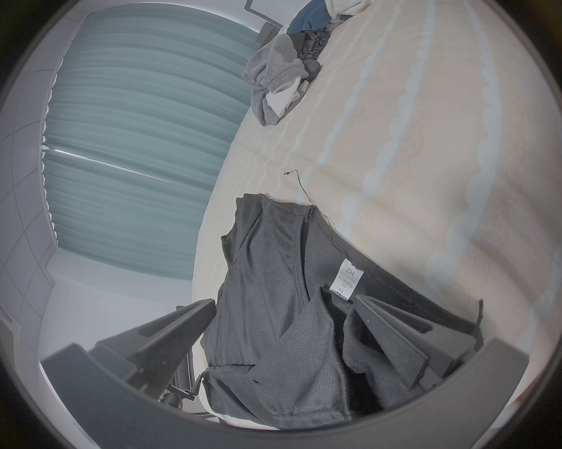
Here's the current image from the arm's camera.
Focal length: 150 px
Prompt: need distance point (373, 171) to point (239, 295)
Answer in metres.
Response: Estimated: 0.257 m.

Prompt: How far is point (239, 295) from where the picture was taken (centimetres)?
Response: Point (239, 295) sits about 23.9 cm away.

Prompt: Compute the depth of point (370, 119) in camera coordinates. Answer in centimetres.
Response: Roughly 12.1 cm from the viewpoint.

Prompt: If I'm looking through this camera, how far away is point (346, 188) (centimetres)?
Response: Approximately 13.0 cm.

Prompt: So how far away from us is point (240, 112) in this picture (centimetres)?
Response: Depth: 120.5 cm.

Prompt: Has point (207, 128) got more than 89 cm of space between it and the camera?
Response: Yep.

